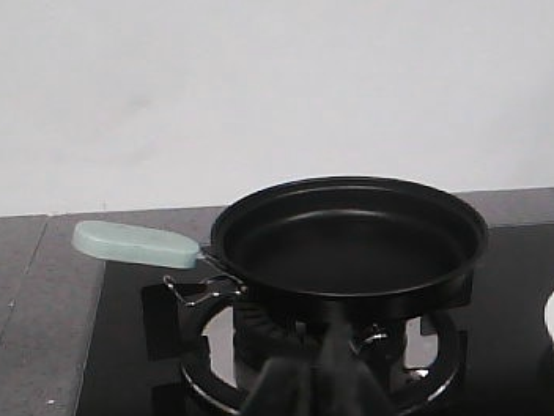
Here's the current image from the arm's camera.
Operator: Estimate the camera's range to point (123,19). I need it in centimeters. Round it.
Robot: Point (123,19) lies at roughly 67 cm from the camera.
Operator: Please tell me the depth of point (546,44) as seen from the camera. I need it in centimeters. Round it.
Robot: From the viewpoint of this photo, point (546,44) is 72 cm away.
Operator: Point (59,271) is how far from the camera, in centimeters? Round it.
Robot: Point (59,271) appears at a camera distance of 62 cm.
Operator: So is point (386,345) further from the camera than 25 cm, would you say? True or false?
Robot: True
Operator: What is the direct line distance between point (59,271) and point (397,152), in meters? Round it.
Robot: The segment joining point (59,271) and point (397,152) has a length of 0.33 m.
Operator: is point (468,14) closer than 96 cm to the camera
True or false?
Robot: True
